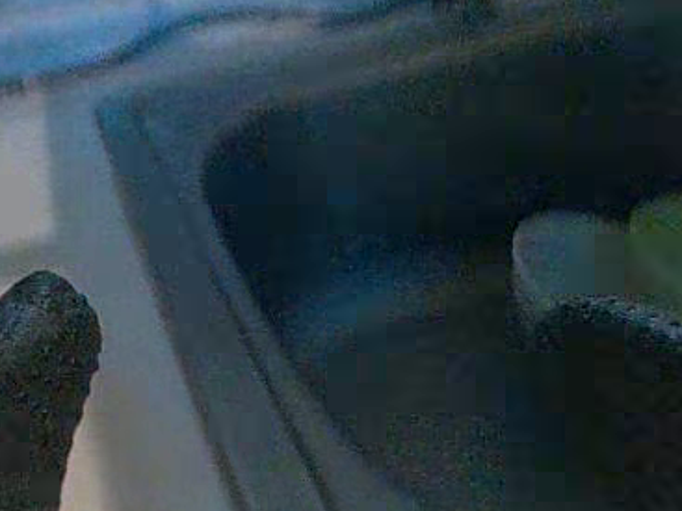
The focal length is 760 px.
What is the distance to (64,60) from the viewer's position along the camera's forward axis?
0.445 m

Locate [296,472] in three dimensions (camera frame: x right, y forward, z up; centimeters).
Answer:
(-1.2, 20.2, -5.9)

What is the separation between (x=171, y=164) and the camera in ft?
1.198

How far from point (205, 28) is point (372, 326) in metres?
0.222

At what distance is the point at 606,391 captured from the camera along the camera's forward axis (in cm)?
9.4

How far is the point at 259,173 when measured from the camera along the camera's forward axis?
414mm

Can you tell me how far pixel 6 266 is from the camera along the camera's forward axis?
29.9cm

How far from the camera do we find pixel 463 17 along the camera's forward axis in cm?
50.4

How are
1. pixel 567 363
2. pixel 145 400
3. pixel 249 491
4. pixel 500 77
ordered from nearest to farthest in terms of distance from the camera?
pixel 567 363 → pixel 249 491 → pixel 145 400 → pixel 500 77

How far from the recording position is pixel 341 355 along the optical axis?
0.484 metres

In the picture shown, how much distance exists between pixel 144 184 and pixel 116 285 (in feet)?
0.259

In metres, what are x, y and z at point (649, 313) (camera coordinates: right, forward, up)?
(0.035, 0.088, -0.007)

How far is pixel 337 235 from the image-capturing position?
0.477m

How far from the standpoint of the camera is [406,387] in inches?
18.35

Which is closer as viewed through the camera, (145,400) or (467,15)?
(145,400)

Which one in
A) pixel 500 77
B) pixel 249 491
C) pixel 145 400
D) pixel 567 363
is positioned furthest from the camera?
pixel 500 77

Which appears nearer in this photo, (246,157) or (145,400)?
(145,400)

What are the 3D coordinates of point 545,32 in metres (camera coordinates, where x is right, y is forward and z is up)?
(0.128, 0.489, 0.141)

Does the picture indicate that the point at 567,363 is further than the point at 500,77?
No

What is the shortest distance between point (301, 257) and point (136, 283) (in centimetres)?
18.6

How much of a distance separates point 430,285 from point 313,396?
0.296 metres

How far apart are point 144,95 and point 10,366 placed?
375mm

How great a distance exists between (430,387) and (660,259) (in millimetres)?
157
